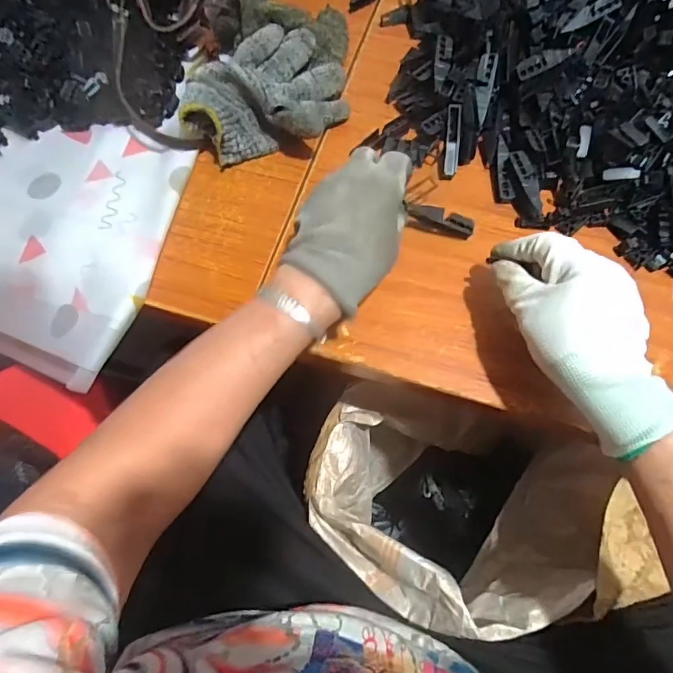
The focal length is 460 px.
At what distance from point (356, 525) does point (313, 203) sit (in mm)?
299

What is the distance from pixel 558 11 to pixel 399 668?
2.092ft

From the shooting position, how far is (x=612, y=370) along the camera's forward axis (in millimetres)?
280

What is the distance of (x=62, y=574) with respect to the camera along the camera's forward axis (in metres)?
0.209

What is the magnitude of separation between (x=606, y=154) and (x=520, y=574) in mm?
475

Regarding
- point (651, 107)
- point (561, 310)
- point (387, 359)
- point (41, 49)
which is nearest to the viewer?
point (561, 310)

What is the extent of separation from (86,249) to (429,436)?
0.501m

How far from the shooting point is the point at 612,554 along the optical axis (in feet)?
1.376

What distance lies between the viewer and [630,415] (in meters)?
0.269

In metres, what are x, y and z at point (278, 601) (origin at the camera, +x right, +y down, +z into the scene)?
(-0.054, 0.248, 0.433)

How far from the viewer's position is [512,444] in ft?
2.527

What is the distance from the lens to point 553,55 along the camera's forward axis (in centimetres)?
43.0

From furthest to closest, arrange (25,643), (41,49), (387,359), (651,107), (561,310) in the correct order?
(41,49), (651,107), (387,359), (561,310), (25,643)

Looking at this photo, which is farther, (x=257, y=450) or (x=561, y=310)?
(x=257, y=450)

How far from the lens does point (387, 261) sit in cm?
34.7

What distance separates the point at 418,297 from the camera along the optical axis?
16.07 inches

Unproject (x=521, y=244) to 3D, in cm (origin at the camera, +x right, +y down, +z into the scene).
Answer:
(13.7, -6.8, 34.2)

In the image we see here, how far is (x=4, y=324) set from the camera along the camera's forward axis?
0.423 meters

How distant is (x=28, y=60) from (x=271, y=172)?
11.46 inches

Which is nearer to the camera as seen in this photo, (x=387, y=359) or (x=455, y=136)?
(x=387, y=359)

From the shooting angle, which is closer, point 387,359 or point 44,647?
point 44,647

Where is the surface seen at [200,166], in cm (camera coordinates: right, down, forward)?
(-13.4, -16.8, 45.6)

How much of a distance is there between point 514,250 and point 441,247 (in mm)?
92
